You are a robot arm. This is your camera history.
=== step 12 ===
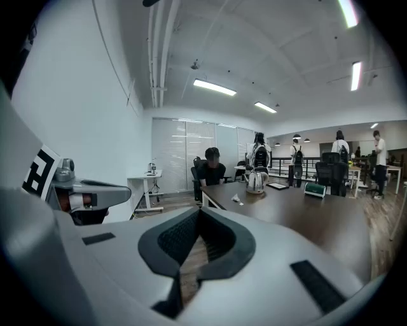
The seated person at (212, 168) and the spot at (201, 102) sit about 2.8 meters from each other.
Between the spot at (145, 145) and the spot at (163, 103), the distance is 1.4 meters.
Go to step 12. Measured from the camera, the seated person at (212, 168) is 1.4 meters away.
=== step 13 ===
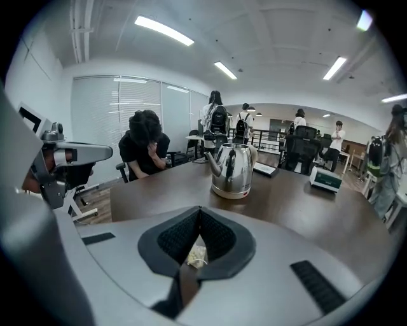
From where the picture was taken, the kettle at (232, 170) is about 0.3 meters away.
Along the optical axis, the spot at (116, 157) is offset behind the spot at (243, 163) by 1.5 meters.
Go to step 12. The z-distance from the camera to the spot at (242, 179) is 3.3 meters.
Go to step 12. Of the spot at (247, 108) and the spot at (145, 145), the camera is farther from the spot at (247, 108).
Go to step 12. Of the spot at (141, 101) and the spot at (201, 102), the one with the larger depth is the spot at (201, 102).
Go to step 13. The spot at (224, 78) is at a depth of 3.5 meters.
